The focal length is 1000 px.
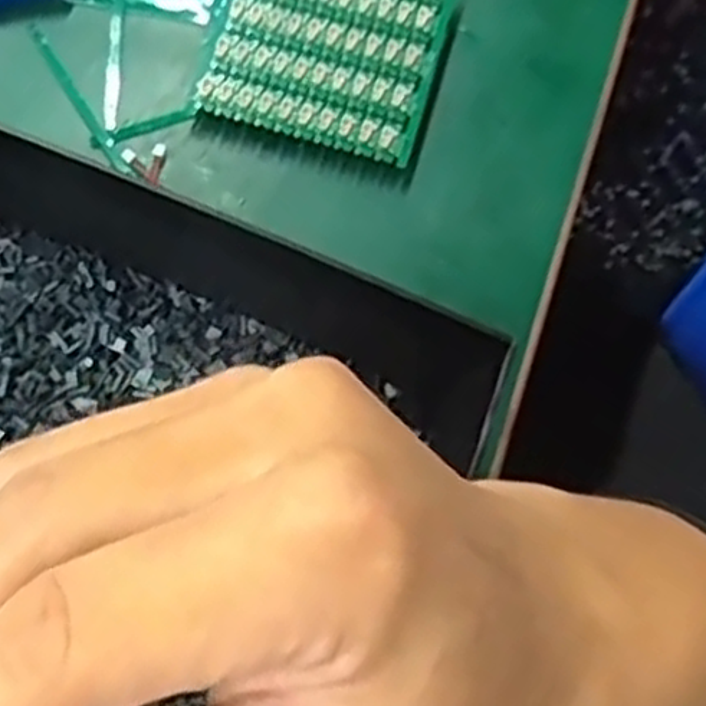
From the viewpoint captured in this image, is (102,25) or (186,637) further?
(102,25)

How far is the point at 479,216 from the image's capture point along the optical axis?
1.182 ft

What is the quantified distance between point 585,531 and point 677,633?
24 mm

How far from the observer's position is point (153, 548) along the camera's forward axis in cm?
13.5

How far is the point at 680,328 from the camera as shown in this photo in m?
0.553

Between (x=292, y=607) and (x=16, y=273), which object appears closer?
(x=292, y=607)

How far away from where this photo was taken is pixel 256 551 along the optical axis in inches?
5.25

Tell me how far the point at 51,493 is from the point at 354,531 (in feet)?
0.155

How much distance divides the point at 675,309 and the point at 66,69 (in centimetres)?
34.4

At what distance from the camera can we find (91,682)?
13.1cm

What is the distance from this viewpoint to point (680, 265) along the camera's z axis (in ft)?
2.477

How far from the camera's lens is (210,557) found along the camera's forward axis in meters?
0.133

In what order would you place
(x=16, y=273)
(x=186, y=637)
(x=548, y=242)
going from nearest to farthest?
(x=186, y=637)
(x=16, y=273)
(x=548, y=242)

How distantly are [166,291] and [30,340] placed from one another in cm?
4.2

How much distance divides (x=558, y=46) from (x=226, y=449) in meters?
0.286

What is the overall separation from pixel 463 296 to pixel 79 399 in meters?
0.137

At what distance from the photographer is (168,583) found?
133mm

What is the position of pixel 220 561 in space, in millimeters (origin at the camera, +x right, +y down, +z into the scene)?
(-17, 27, 133)

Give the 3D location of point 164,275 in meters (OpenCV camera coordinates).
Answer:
(-0.056, -0.023, 0.295)

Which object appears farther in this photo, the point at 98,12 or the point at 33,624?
the point at 98,12

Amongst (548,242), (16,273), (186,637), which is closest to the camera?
(186,637)

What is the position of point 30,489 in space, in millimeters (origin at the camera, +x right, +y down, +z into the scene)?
(-48, 20, 149)

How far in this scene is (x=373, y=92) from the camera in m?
0.360
